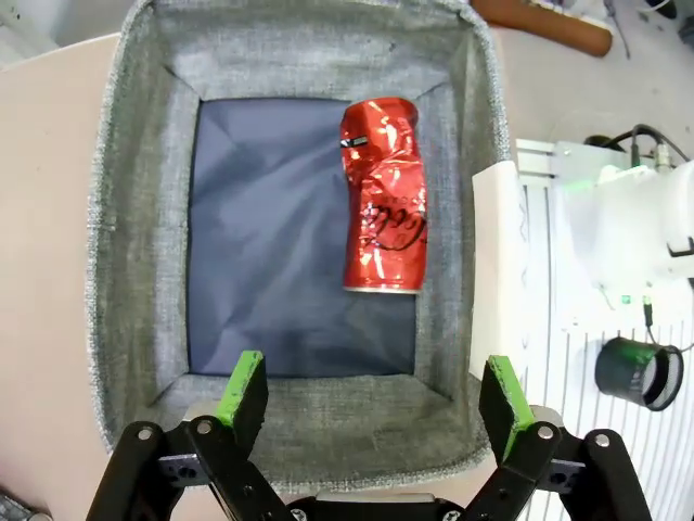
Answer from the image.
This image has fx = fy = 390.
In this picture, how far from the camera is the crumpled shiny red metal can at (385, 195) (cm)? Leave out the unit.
22.4

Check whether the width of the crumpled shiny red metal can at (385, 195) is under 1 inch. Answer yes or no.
no

